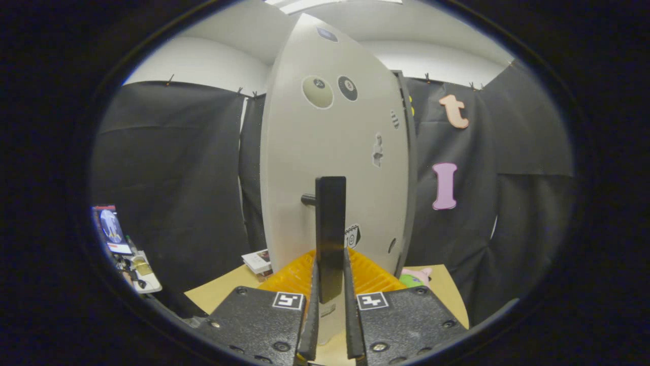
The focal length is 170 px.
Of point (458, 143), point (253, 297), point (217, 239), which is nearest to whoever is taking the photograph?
point (253, 297)

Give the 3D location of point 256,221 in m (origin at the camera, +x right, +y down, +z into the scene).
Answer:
(-0.562, 0.276, 1.158)

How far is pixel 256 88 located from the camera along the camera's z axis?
1.156m

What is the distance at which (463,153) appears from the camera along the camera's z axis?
28.01 inches

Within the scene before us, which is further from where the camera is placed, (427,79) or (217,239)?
(217,239)

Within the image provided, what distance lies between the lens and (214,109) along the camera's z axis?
0.863 m

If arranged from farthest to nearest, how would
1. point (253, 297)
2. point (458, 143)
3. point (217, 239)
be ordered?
point (217, 239), point (458, 143), point (253, 297)

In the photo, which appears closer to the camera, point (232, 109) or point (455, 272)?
point (455, 272)

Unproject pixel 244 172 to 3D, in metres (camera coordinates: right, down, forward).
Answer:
(-0.660, -0.154, 1.150)

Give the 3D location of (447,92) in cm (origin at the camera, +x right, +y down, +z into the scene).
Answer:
(76.6, -72.5, 68.8)

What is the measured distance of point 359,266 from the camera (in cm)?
11.2

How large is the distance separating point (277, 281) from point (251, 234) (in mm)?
1294

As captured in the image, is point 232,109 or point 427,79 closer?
point 427,79

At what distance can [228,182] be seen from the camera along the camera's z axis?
1055 millimetres

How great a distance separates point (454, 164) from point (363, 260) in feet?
3.104

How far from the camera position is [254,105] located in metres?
1.133

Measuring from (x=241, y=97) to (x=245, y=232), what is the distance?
50.48 inches

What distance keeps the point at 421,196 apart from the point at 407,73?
97.6 centimetres

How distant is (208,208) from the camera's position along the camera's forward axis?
0.919 m

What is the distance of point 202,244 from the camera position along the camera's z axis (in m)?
0.850

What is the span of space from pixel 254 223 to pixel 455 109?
1679 mm

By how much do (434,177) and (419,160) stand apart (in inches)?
5.62

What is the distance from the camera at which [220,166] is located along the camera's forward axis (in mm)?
995
